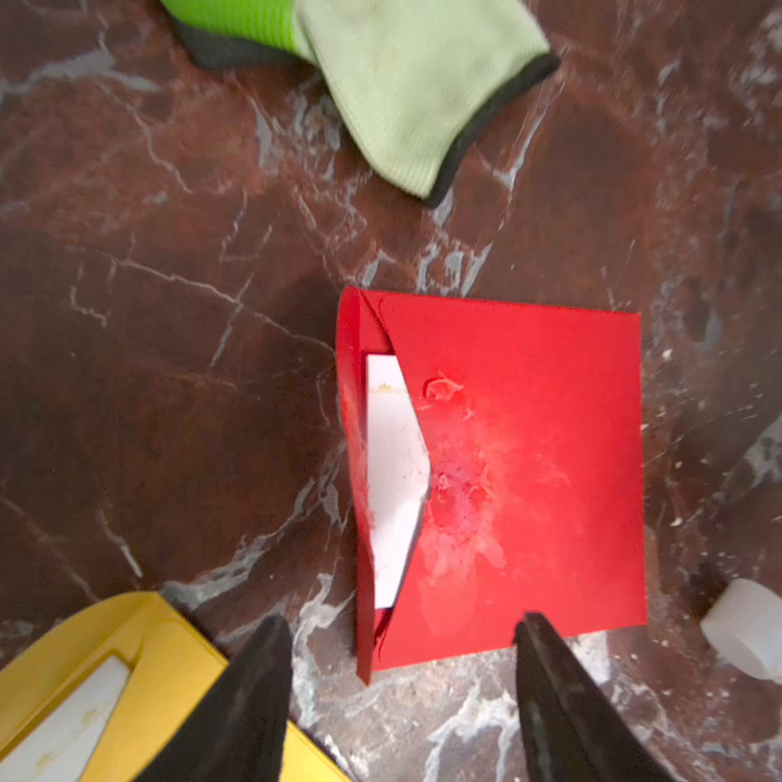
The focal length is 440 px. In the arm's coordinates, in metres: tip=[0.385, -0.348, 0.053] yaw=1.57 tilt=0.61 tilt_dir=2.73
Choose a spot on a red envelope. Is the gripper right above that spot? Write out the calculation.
Red envelope: at (532, 474)
Going straight down, the gripper lands at: (369, 579)
Error right in the image ≈ 0.056 m
Error up in the image ≈ 0.028 m
Image right, in the arm's axes = (cos(yaw), sin(yaw)) = (cos(1.57), sin(1.57)) = (0.001, 1.000)
Image up, in the arm's axes = (-sin(yaw), cos(yaw)) = (-1.000, 0.001)
Move = error right × image right + error up × image up = 0.056 × (0.001, 1.000) + 0.028 × (-1.000, 0.001) = (-0.028, 0.056) m
Target = tip + move = (0.385, -0.348) + (-0.028, 0.056) = (0.357, -0.292) m
Distance to move = √((-0.028)² + 0.056²) = 0.063 m
Lined up (within 0.02 m)? 0.063 ≥ 0.02, so no
